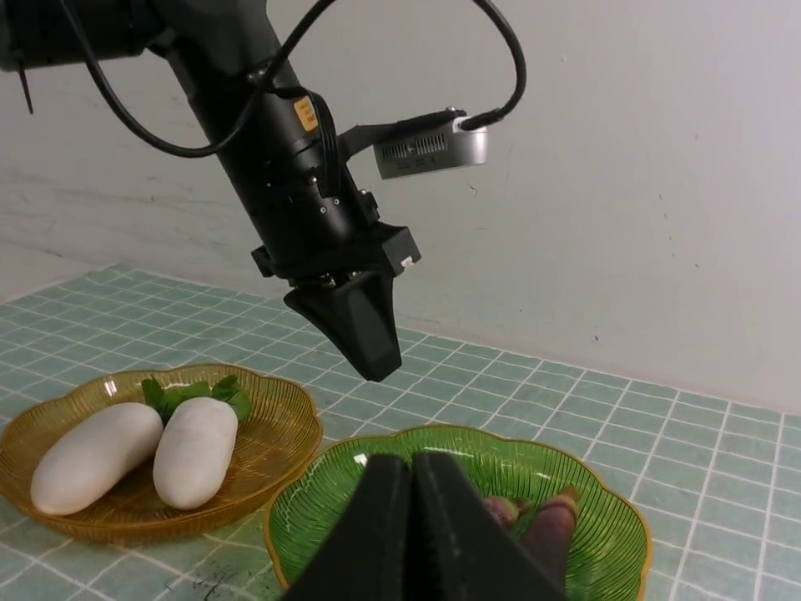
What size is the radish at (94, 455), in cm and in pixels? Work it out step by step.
True span: about 11.7 cm
Opposite edges: (34, 505), (153, 408)
Span in pixels = sqrt((153 - 34)^2 + (505 - 408)^2) = 154 px
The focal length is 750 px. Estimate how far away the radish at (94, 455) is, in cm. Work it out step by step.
Depth = focal length * true span / span in pixels = 750 * 11.7 / 154 = 57.0 cm
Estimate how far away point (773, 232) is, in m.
0.703
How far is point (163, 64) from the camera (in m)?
1.003
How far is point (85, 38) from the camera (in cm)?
32.9
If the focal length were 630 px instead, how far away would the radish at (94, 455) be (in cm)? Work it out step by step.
Depth = focal length * true span / span in pixels = 630 * 11.7 / 154 = 47.9 cm
